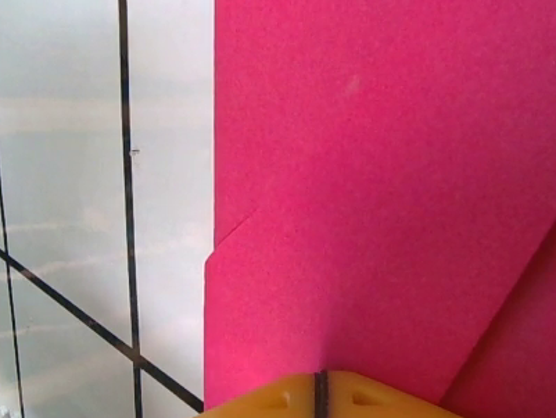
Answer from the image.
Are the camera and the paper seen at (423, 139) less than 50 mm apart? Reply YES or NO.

NO

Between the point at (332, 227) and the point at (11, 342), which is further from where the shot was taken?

point at (11, 342)

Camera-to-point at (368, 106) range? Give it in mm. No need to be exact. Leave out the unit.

77

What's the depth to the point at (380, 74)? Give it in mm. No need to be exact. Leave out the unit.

75

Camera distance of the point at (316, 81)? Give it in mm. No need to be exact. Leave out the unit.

84

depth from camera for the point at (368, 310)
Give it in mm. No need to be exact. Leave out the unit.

84

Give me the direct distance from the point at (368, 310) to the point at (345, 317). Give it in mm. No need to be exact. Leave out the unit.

5

